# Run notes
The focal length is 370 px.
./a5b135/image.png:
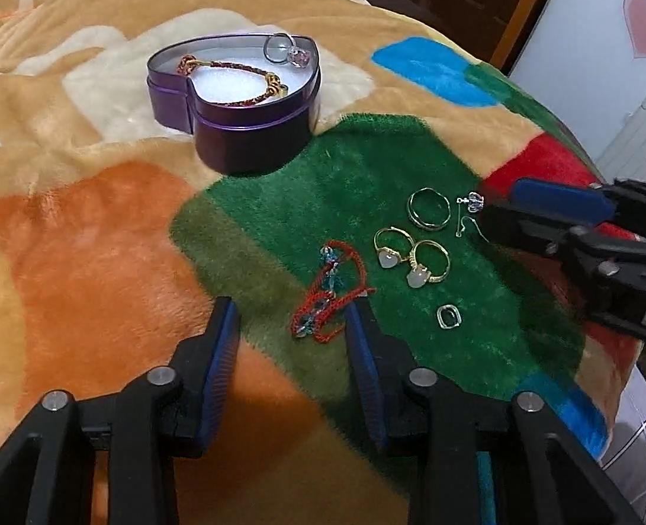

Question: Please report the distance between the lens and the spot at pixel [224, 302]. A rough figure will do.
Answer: 4 inches

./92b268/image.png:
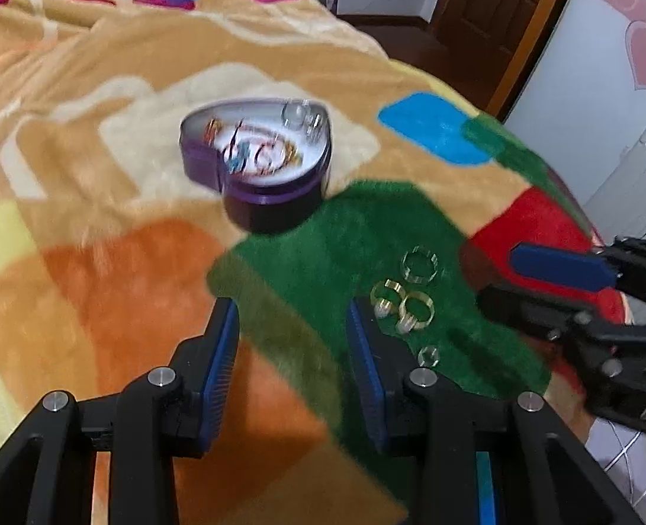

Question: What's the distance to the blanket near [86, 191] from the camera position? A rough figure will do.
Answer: 8 inches

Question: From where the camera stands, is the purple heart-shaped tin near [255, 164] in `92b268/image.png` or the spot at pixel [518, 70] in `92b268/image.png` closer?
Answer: The purple heart-shaped tin near [255, 164] in `92b268/image.png`

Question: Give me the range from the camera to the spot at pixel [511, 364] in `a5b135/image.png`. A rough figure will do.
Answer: 5 inches

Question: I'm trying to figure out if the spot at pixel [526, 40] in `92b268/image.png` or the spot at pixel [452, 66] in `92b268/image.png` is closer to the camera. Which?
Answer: The spot at pixel [526, 40] in `92b268/image.png`

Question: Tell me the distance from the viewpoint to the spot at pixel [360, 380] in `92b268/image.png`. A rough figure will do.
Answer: 4 inches

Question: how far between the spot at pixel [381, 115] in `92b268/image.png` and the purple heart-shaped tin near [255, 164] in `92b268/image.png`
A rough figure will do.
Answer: 5 inches

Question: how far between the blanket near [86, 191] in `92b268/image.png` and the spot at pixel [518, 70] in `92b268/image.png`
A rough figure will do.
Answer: 50 inches

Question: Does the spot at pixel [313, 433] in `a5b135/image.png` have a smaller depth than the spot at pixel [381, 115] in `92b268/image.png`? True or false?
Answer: True

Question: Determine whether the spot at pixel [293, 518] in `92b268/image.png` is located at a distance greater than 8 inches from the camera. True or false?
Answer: False

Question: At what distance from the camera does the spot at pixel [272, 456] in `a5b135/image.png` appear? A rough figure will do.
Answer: 4 inches

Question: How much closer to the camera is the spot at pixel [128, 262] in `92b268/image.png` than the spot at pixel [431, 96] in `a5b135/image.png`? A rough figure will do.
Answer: 2 inches

